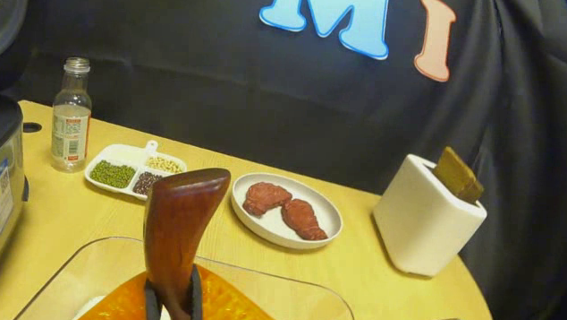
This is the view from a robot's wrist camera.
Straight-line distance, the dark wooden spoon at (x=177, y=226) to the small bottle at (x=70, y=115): 36 centimeters.
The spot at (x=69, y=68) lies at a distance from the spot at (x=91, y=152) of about 20 centimeters.
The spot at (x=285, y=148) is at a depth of 81 centimeters.
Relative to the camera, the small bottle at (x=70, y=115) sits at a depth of 32 centimeters.
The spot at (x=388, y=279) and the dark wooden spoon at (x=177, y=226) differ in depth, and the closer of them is the dark wooden spoon at (x=177, y=226).
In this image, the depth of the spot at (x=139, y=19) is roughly 55 centimeters.
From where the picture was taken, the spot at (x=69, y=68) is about 29 centimeters away.
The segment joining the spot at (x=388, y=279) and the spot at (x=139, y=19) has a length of 80 centimeters.
